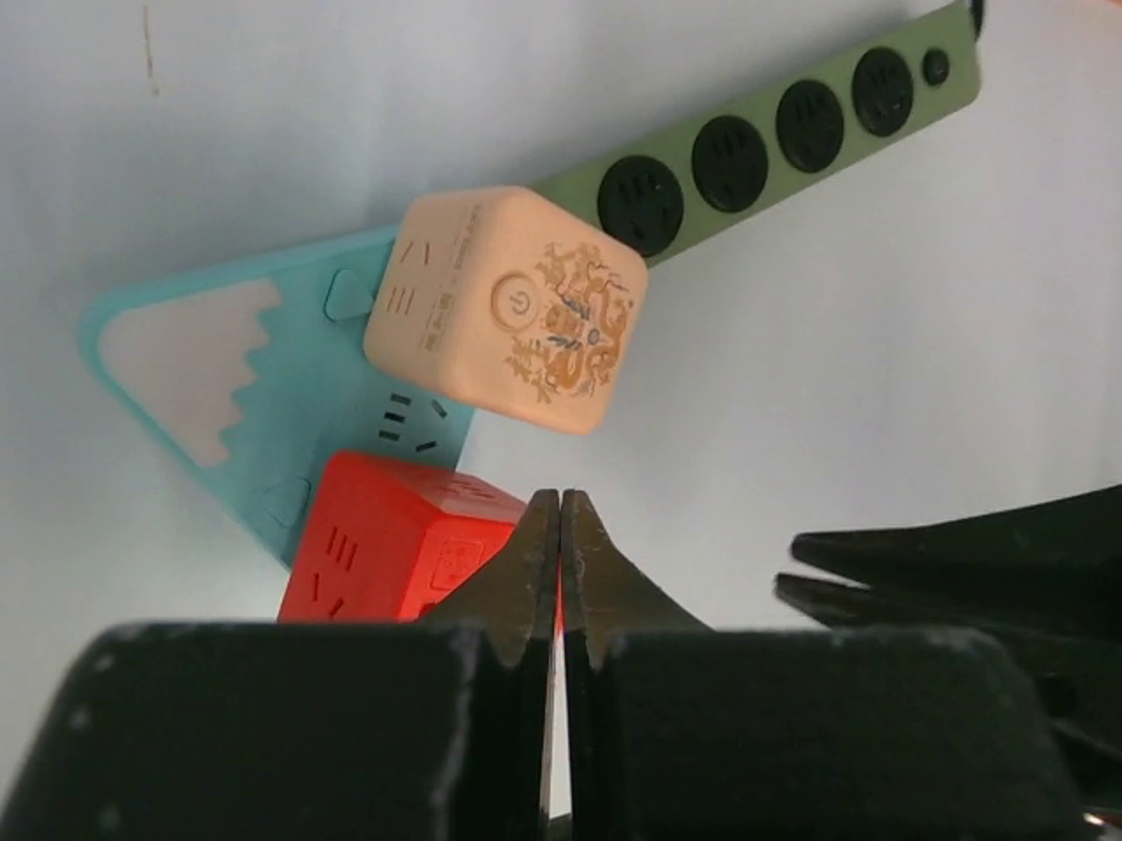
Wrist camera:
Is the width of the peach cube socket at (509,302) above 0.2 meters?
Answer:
No.
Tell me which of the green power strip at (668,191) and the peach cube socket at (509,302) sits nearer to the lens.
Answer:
The peach cube socket.
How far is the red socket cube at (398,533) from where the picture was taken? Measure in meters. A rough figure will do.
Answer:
0.17 meters.
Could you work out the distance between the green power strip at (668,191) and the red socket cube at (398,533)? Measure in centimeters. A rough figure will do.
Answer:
16 centimeters.
